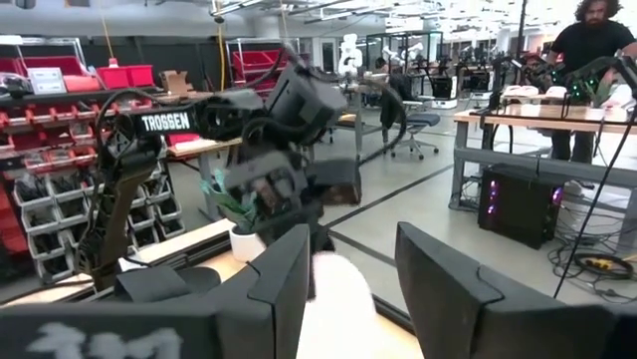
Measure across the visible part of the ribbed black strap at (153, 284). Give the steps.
Real size ≈ 9.2 cm
Edge pixels: (114, 290), (182, 280)
Size in the image = √((182 - 114)² + (290 - 280)²) = 69 px
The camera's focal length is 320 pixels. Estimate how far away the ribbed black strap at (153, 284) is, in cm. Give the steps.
Depth = focal length × real size / size in the image = 320 × 9.2 / 69 = 42.7 cm
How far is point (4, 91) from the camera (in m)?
1.734
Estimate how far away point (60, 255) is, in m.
2.000
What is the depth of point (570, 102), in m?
2.304
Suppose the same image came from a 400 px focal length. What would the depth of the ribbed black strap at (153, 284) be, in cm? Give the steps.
Depth = focal length × real size / size in the image = 400 × 9.2 / 69 = 53.3 cm
